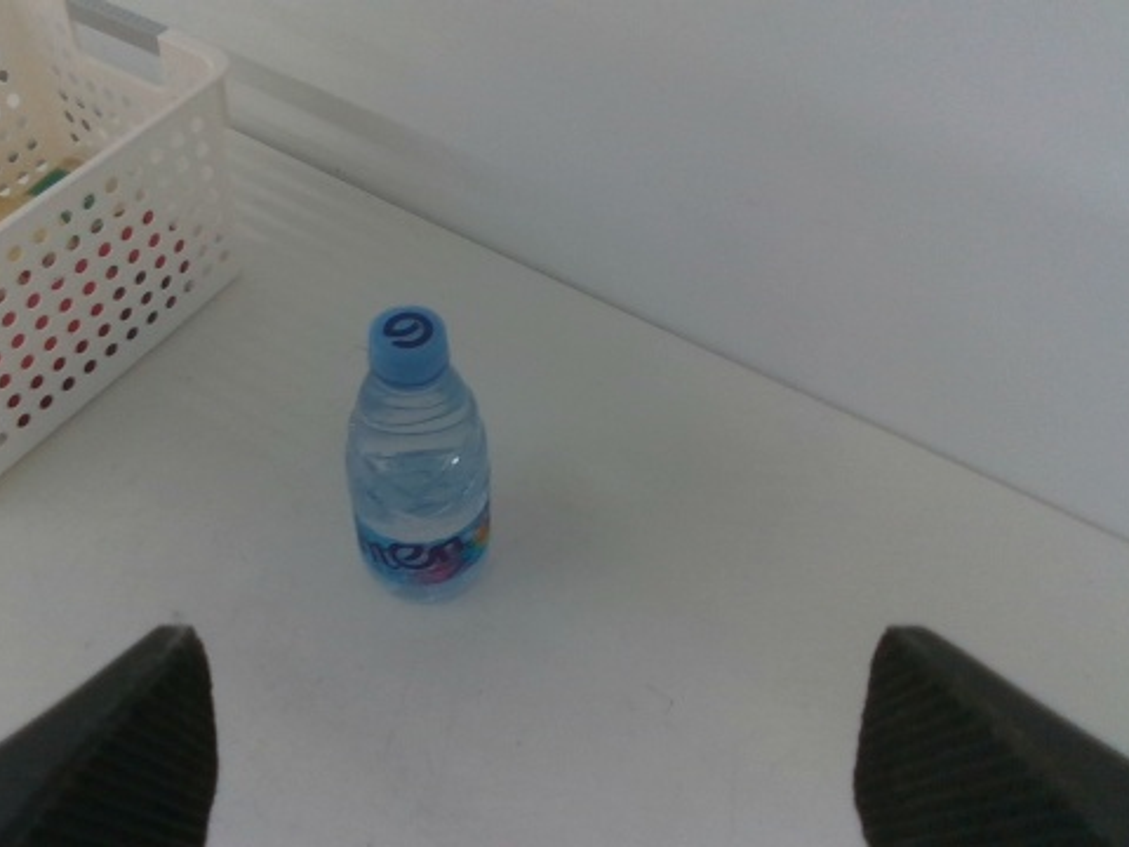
Is the breadth of the bottle at (x=424, y=459) smaller than 0.1m? True or false?
Answer:
true
The bottle at (x=424, y=459) — depth? Report lengths in m. Leave out the unit.
Answer:
0.447
